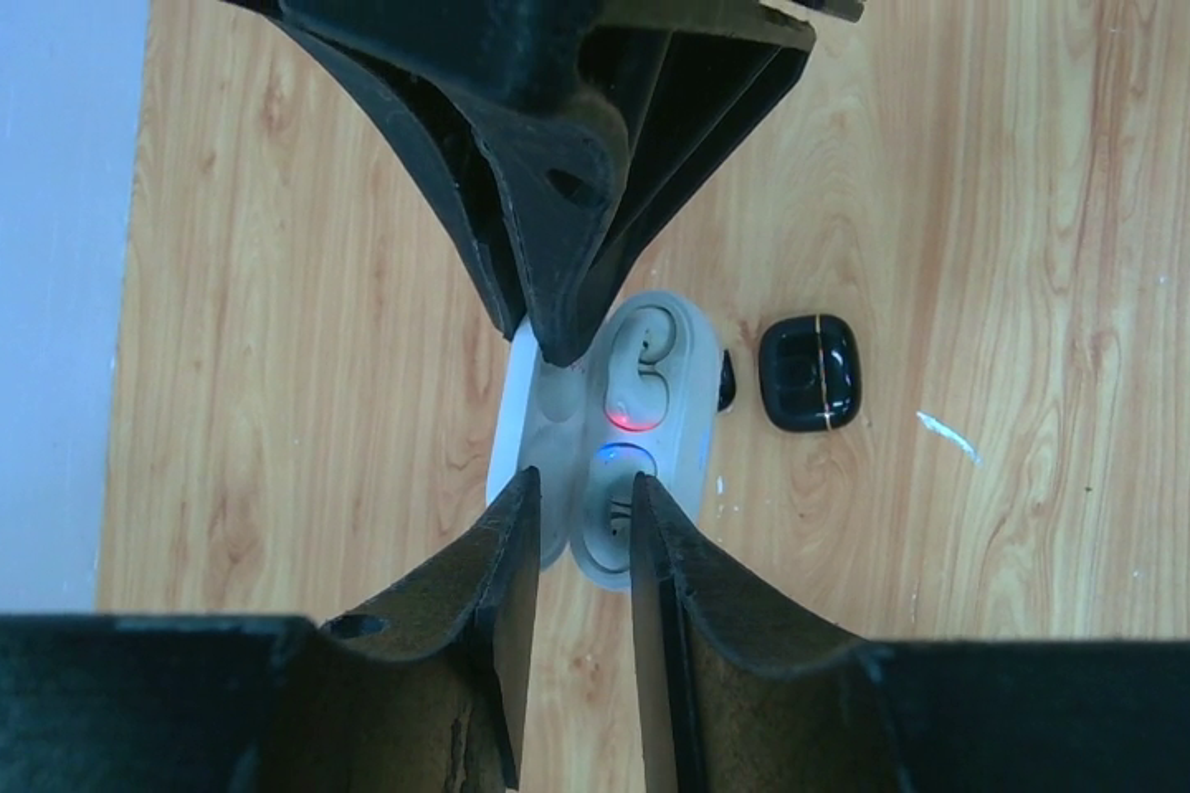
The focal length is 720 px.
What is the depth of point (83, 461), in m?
0.549
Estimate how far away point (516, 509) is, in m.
0.116
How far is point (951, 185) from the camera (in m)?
0.318
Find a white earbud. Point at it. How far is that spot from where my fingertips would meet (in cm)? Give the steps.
Where the fingertips would meet: at (585, 487), depth ≈ 14.9 cm
White earbud: at (635, 395), depth ≈ 15.5 cm
Forward = object depth - fingertip depth = 15.5 - 14.9 = 0.6 cm
Right of the fingertips ≈ 1.1 cm
Down from the fingertips ≈ -1.9 cm
Total distance = √(forward² + right² + down²) = √(0.6² + 1.1² + (-1.9)²) = 2.3 cm
